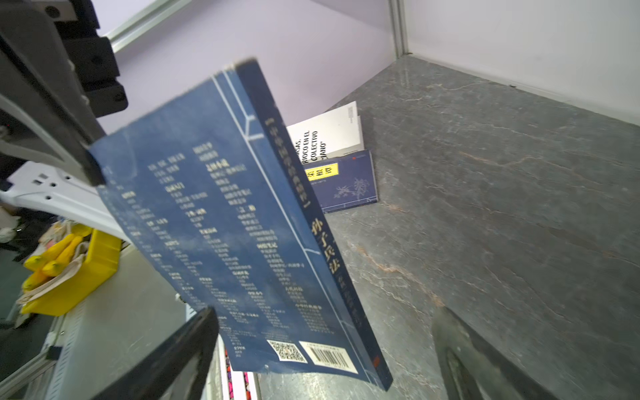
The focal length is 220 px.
Prompt: For this image, determine the depth of the spot at (222, 40). (in inches)
Response: 21.3

Prompt: The spot at (539, 20) or the spot at (263, 49), farther from camera?
Response: spot at (263, 49)

Prompt: depth of the spot at (475, 116)
(in inches)
Response: 18.9

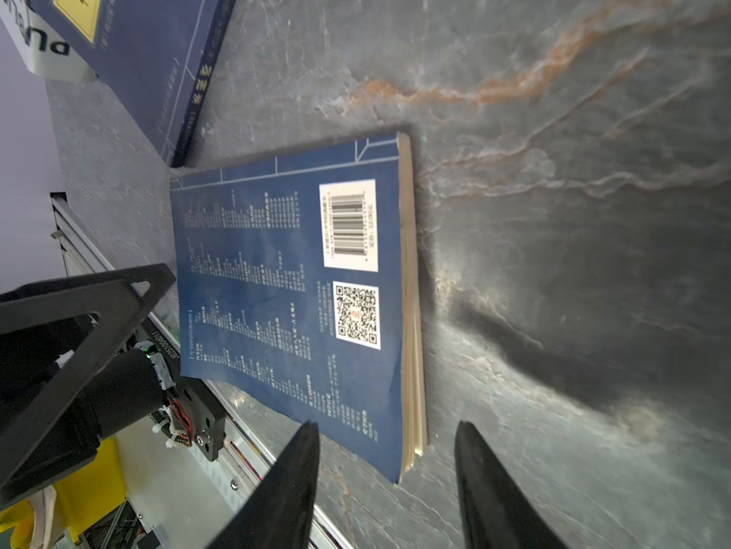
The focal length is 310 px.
Prompt: For this image, determine the depth of the spot at (606, 329). (in inches)
Response: 3.6

Prompt: The spot at (451, 114) or the spot at (53, 149), farther from camera?
Response: spot at (53, 149)

Prompt: depth of the spot at (356, 161)
(in inches)
Response: 4.7

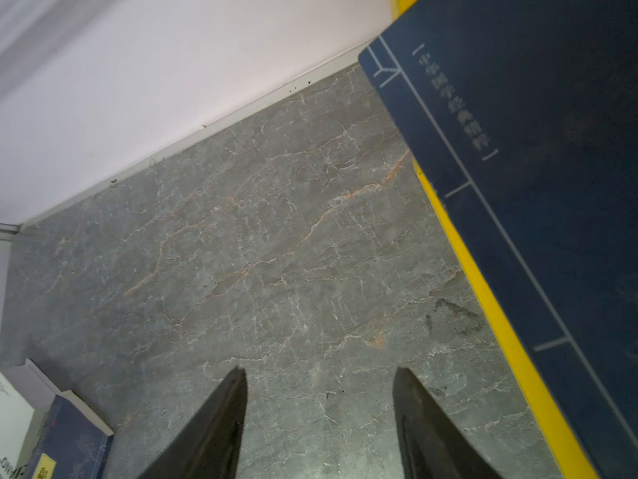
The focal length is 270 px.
Prompt: For this image, determine the depth of the spot at (161, 17). (in inches)
Response: 11.1

Prompt: The spot at (489, 235) or the spot at (82, 130), farther from camera?
Response: spot at (82, 130)

Prompt: depth of the spot at (214, 395)
(in inches)
Response: 3.3

